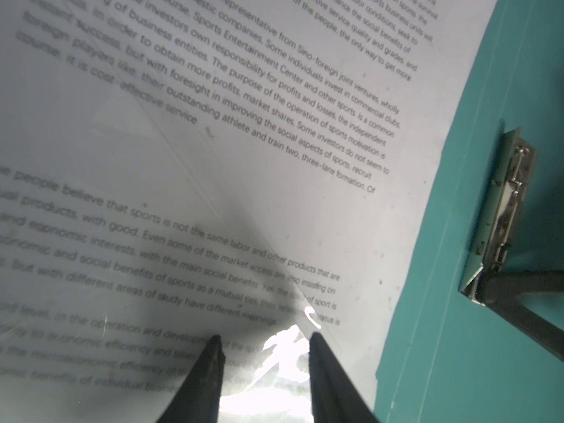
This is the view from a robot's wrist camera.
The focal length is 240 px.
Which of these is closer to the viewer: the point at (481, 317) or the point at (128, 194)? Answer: The point at (128, 194)
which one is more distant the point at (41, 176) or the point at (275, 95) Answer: The point at (275, 95)
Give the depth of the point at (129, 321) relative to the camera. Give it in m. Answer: 0.08 m
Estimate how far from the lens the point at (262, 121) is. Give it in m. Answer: 0.10 m
